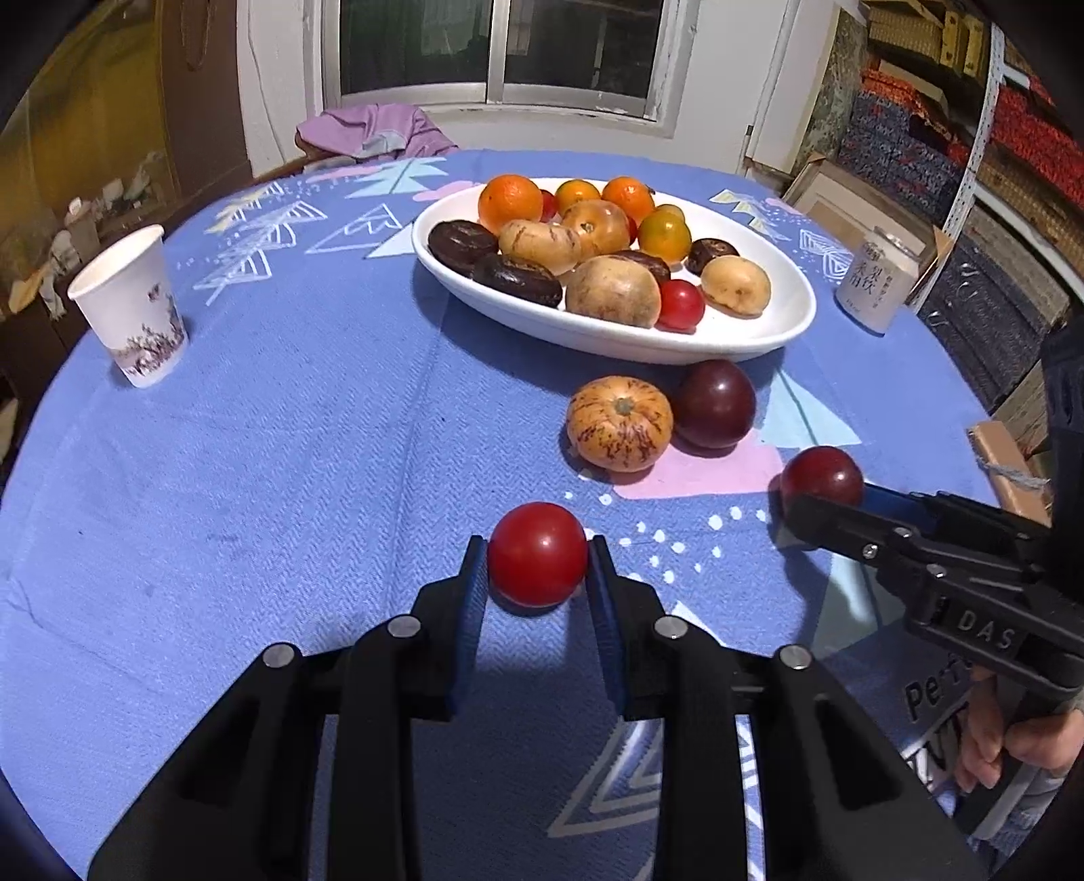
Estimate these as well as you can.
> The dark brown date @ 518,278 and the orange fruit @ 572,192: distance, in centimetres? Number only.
15.8
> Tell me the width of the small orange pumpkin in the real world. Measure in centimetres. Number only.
4.0
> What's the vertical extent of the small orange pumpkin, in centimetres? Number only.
3.0
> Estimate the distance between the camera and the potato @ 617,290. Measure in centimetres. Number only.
16.5
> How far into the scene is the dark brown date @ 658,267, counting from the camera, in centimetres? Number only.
21.2
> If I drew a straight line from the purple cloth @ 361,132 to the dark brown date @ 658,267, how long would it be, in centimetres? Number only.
98.3
